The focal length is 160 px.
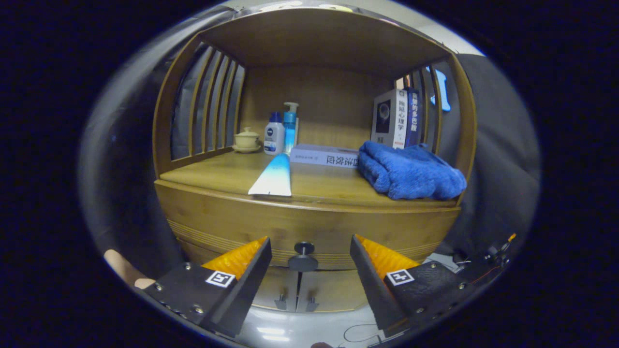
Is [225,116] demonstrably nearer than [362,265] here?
No

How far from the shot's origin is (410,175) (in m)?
0.181

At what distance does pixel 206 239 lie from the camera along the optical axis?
199mm

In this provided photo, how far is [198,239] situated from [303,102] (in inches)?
20.25

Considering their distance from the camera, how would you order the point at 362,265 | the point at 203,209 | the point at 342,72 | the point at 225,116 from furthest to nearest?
the point at 342,72, the point at 225,116, the point at 203,209, the point at 362,265

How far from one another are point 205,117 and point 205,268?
37.3 cm

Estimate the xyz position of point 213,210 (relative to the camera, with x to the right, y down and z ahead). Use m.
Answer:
(-0.136, 0.046, 0.181)

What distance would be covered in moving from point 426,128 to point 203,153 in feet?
1.769

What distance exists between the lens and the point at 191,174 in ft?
0.712

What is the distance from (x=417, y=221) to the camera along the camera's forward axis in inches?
7.43

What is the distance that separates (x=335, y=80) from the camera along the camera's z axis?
1.421ft

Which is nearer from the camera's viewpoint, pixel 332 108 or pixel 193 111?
pixel 193 111

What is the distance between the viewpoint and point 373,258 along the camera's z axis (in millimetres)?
101

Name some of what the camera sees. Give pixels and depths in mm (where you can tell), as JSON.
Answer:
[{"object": "tube", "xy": [273, 177], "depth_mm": 211}, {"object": "countertop", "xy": [217, 176], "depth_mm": 224}, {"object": "blue towel", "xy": [408, 170], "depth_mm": 184}, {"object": "drawer knob", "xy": [303, 257]}]

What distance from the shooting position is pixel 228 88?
0.337m

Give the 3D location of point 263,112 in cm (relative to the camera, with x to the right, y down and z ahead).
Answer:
(-17.0, -26.0, 46.9)

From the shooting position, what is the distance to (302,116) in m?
0.475

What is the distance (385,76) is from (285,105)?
0.383 meters
